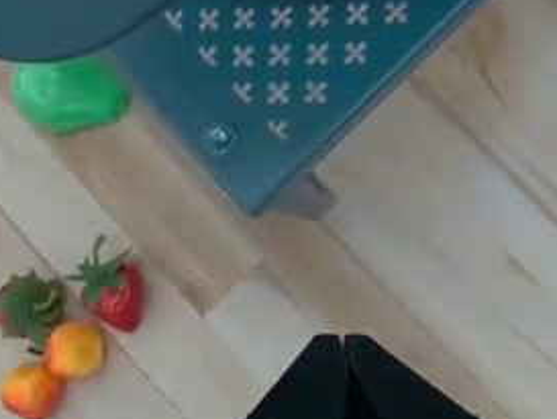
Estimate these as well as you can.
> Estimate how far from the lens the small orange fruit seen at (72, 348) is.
about 33.3 cm
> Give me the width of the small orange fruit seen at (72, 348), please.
about 2.8 cm
